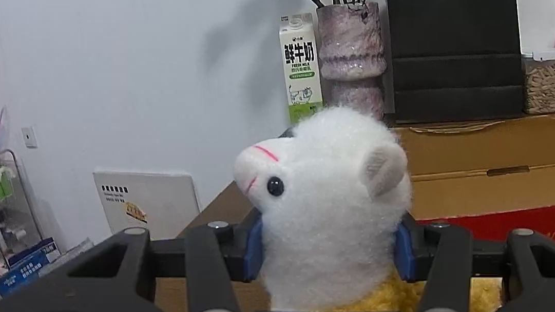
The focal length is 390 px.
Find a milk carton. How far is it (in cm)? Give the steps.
Position in the image: (300, 73)
Endpoints: (283, 70), (318, 66)
Span in the image = √((318 − 283)² + (70 − 66)²) = 35 px
Real span ≈ 7.3 cm
Depth = focal length × real span ÷ span in the image = 390 × 7.3 ÷ 35 = 81.3 cm
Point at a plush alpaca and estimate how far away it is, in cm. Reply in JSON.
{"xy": [328, 206], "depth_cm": 11.4}
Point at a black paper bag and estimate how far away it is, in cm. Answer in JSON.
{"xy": [454, 37], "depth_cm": 69.1}
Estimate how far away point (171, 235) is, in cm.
109.4
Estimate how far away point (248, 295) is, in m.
0.282
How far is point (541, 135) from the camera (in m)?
0.435
